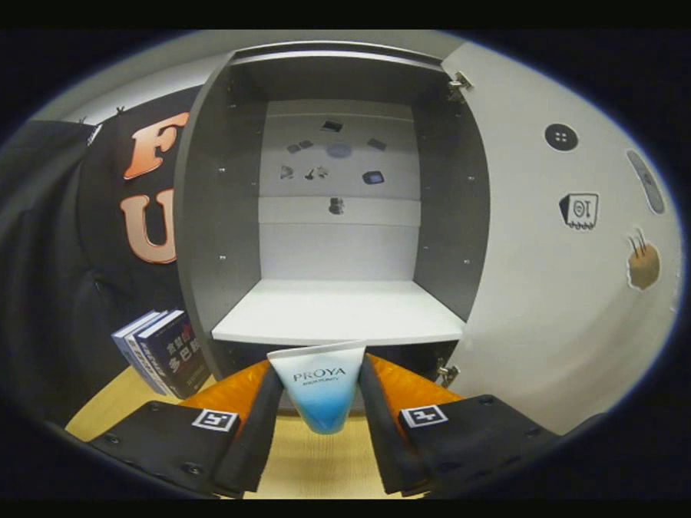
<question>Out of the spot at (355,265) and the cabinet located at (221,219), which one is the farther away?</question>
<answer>spot at (355,265)</answer>
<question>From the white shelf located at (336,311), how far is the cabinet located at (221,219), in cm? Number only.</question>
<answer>23.8</answer>
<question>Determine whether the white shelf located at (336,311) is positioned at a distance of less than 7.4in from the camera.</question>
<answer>nope</answer>
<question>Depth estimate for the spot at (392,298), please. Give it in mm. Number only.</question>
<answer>455</answer>
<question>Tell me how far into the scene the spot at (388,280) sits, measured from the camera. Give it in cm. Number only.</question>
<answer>58.5</answer>
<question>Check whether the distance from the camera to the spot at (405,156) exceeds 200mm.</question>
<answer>yep</answer>
